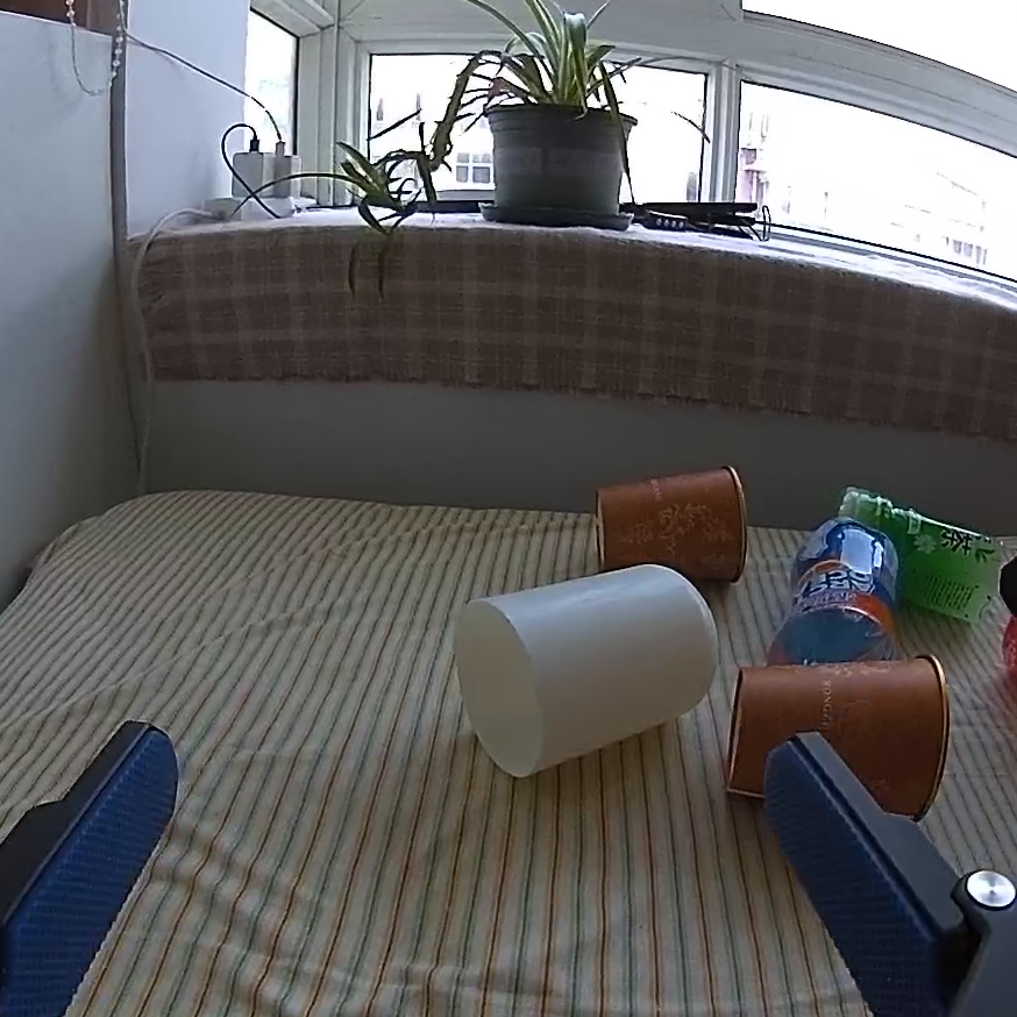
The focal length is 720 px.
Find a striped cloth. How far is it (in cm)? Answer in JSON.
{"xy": [379, 958], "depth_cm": 20.4}
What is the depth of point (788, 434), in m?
0.569
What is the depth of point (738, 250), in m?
0.524
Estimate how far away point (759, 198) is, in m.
1.161
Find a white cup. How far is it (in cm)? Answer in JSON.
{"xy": [567, 669], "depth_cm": 25.4}
